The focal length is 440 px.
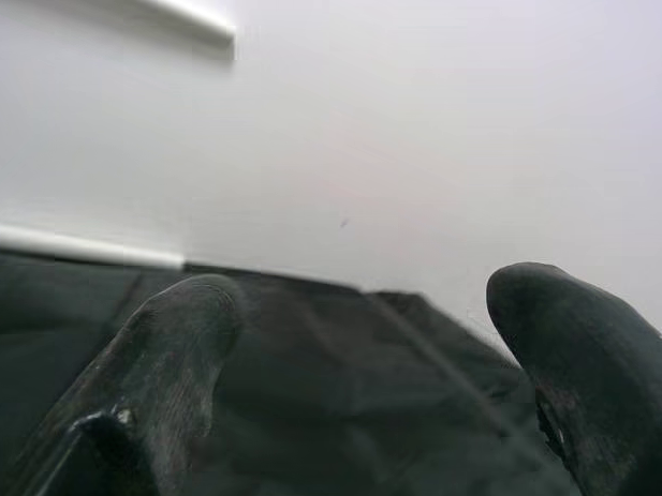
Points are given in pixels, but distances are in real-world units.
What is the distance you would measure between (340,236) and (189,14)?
1.100 ft

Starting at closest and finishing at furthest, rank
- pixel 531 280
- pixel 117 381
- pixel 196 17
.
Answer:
pixel 117 381 → pixel 531 280 → pixel 196 17

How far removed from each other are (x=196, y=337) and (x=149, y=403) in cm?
1.5

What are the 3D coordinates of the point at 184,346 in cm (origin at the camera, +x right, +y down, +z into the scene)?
(-2.4, 1.6, 7.0)

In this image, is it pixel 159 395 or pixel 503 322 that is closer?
pixel 159 395

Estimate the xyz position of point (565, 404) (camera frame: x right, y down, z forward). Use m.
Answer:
(0.040, 0.027, 0.074)

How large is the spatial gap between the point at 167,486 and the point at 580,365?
2.68 inches

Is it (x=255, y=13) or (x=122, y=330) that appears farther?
(x=255, y=13)

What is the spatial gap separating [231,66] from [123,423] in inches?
20.92

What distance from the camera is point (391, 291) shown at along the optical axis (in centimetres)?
66.7

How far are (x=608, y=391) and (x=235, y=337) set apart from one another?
0.070 meters

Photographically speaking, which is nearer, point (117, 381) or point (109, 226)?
point (117, 381)

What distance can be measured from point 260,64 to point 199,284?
1.639 ft

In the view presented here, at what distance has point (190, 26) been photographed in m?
0.496

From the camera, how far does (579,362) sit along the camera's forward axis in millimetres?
71

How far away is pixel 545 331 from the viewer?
8.0 cm

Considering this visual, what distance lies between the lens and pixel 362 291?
2.166 ft

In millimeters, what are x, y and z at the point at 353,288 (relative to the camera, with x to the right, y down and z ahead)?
(34, 61, 655)

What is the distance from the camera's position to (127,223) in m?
0.534

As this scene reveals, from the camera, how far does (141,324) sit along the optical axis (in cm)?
7.0

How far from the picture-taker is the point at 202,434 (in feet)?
0.259

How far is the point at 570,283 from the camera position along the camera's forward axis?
0.081 metres

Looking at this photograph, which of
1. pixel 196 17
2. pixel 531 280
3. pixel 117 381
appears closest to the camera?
pixel 117 381
